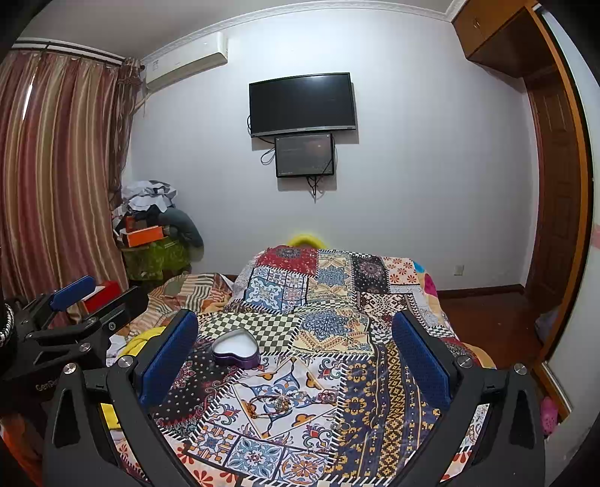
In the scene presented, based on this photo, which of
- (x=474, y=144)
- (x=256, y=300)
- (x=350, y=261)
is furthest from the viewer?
(x=474, y=144)

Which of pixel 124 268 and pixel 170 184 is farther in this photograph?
pixel 170 184

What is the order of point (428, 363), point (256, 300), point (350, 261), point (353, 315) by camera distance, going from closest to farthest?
1. point (428, 363)
2. point (353, 315)
3. point (256, 300)
4. point (350, 261)

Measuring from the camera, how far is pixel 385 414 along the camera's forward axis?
0.818 feet

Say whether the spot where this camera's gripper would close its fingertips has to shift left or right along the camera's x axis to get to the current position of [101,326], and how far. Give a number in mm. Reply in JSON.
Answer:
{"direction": "left", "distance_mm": 101}

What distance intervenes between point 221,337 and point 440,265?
1.687 meters

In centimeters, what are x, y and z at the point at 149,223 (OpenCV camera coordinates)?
(-104.6, -17.8, 146.0)

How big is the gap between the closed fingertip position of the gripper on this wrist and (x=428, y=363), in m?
0.078

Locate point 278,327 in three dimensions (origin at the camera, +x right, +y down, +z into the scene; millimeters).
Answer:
(-32, 182, 507)

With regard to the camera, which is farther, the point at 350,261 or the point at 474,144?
the point at 474,144

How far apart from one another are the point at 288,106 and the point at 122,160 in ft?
5.438

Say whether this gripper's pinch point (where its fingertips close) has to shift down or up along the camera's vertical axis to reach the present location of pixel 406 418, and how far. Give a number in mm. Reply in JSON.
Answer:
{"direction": "down", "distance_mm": 190}

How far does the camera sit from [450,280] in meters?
1.550

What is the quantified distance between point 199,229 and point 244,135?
0.847 m

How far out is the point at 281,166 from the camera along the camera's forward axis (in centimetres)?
150.3

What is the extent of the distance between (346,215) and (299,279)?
87.1 centimetres

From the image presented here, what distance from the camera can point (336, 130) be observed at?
1394 mm

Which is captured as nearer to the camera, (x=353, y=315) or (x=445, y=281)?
(x=353, y=315)

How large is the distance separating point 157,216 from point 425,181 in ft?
6.383

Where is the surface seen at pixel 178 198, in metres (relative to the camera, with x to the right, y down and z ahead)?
(-0.982, -0.422, 1.794)

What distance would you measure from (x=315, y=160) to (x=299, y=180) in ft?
0.640

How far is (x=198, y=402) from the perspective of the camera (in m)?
0.304

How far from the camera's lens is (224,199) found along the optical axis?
5.651 ft

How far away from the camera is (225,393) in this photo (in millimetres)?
332

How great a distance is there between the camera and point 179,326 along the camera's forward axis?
3.48 inches

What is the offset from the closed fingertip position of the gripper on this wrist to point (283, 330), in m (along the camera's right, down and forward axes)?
(-0.022, 0.149, 0.368)

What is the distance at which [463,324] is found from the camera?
124.6cm
